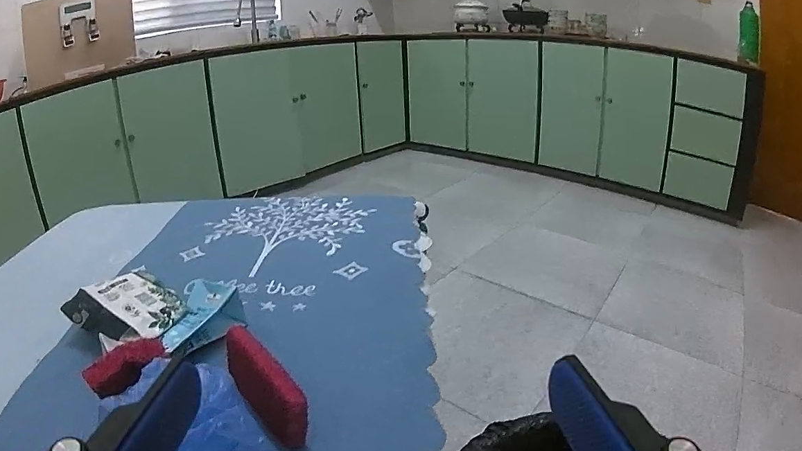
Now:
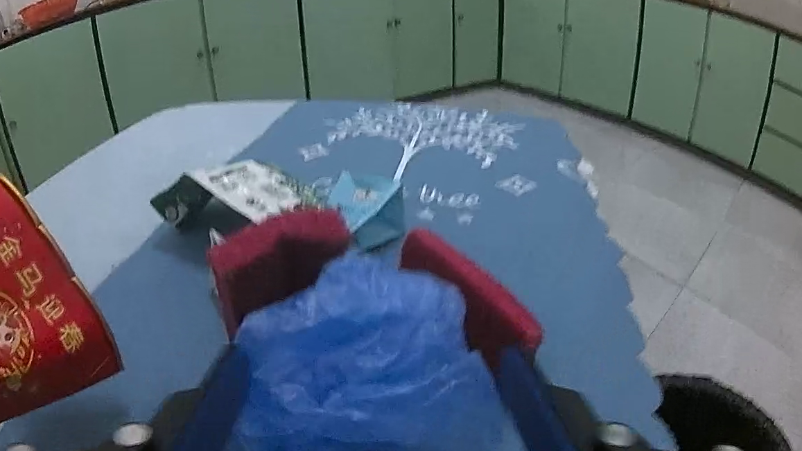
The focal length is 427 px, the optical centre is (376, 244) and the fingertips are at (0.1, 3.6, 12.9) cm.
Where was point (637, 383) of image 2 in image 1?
[424, 430]
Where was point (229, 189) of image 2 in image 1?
[112, 299]
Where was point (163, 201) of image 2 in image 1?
[70, 308]
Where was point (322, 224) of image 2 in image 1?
[150, 350]
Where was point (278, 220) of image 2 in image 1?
[123, 348]
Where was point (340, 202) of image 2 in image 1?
[194, 305]
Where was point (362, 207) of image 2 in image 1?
[210, 308]
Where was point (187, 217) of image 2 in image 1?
[89, 320]
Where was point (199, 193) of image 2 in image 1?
[94, 302]
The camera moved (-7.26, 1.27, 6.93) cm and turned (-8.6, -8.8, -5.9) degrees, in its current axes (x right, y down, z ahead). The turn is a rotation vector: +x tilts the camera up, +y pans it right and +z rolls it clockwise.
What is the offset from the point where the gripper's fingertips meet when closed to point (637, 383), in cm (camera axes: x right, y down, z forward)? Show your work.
Match in image 1: (424, 430)
Lens distortion: too large to triangulate
Depth ≈ 16.9 cm
Right of the camera ≈ 12.6 cm
Down from the camera ≈ 6.7 cm
From the fingertips = (right, down, depth) - fingertips = (12.6, 6.7, 16.9) - (0.1, 3.6, 12.9) = (12.5, 3.1, 4.0) cm
Between the fingers? no
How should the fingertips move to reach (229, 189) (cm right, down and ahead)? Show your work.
Match in image 1: (112, 299)
Lens distortion: too large to triangulate
Depth ≈ 24.6 cm
Right of the camera ≈ -8.9 cm
Down from the camera ≈ -3.4 cm
From the fingertips = (right, down, depth) - fingertips = (-8.9, -3.4, 24.6) - (0.1, 3.6, 12.9) = (-9.0, -7.0, 11.7) cm
Between the fingers? no
